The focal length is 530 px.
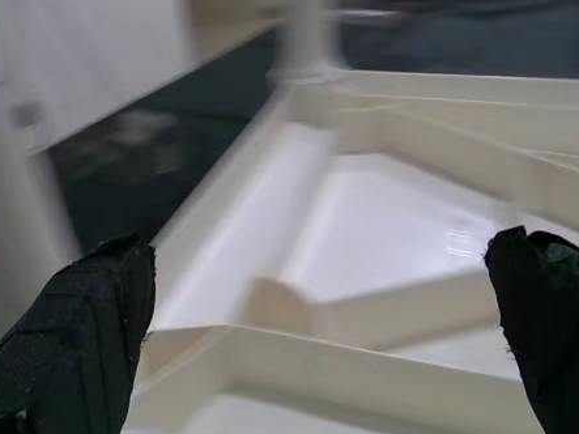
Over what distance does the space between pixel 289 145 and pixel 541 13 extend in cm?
67.8

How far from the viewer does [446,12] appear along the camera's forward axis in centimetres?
84.0

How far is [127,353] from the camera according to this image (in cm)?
8.5

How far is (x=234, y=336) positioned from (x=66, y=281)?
112 millimetres

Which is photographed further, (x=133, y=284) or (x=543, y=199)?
(x=543, y=199)

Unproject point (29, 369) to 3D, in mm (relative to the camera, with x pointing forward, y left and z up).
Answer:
(63, 31, -18)

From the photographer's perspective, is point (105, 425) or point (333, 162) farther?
point (333, 162)

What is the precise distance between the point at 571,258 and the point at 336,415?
11.5 cm

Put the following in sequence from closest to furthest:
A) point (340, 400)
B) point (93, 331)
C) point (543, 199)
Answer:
point (93, 331), point (340, 400), point (543, 199)

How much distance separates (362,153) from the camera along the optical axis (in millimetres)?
360

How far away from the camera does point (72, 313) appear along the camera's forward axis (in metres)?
0.072

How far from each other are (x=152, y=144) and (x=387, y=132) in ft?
0.615

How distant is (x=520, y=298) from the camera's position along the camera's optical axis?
0.092 metres

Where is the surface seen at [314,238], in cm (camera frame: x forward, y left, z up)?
(28.1, -1.3, -1.1)

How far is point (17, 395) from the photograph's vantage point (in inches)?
2.37

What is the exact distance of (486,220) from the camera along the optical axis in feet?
0.912

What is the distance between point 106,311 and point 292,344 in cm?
11.0

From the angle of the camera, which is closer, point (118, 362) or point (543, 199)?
point (118, 362)

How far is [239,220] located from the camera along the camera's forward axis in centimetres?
29.4

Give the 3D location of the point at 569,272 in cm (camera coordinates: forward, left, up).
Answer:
(8.0, -4.2, -0.8)

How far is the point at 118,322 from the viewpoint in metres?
0.081

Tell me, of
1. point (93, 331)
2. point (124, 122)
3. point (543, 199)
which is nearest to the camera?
point (93, 331)

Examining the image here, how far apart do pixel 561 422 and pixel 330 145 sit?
30.0 centimetres
